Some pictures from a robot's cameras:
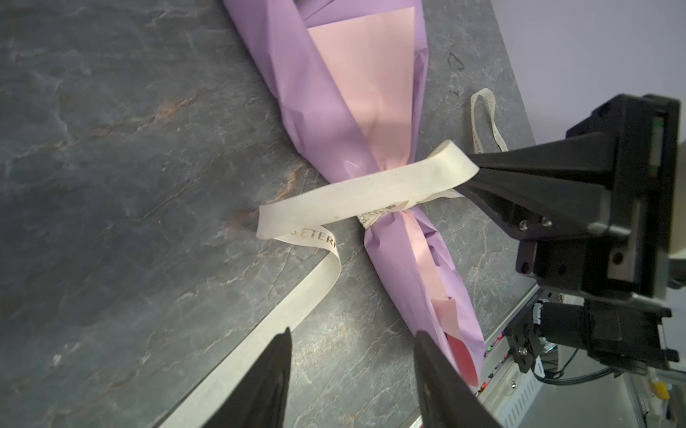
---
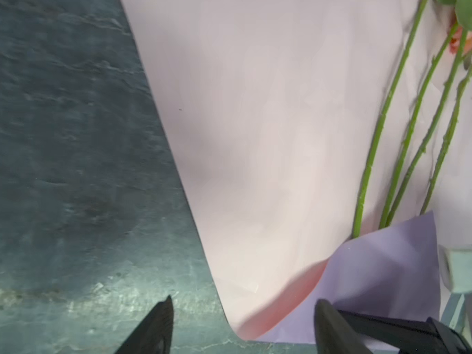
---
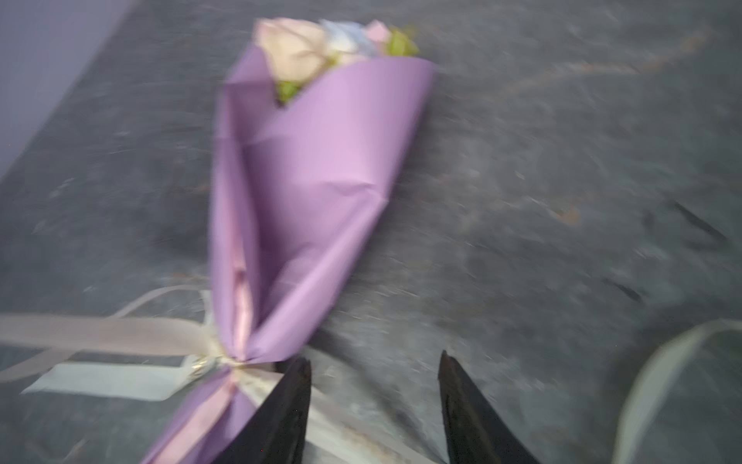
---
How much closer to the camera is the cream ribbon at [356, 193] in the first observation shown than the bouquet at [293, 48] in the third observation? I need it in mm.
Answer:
96 millimeters
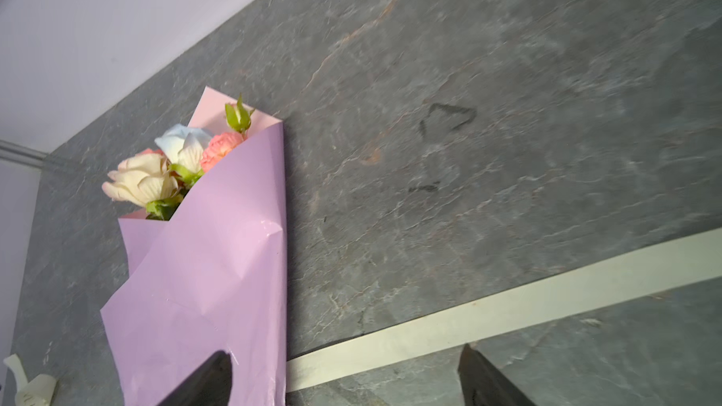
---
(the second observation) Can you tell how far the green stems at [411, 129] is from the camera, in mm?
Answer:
256 millimeters
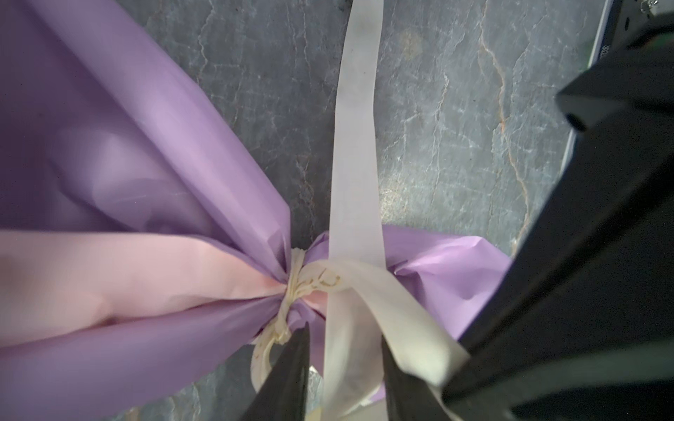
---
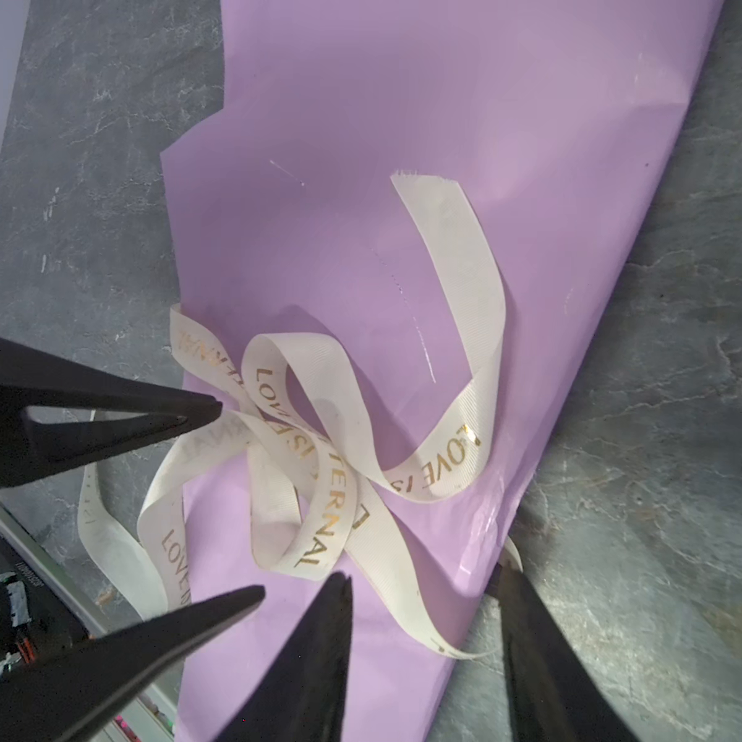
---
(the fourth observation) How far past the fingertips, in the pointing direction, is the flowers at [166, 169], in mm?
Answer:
236 millimeters
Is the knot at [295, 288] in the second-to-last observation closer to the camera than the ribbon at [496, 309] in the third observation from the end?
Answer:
Yes
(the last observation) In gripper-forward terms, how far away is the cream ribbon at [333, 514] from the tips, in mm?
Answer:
70 millimeters
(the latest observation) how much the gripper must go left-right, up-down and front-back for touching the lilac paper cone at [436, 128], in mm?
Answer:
Right 7 millimeters, up 89 millimeters, forward 136 millimeters
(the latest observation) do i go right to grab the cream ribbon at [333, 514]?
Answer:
No
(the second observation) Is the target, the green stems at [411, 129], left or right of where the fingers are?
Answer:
Right
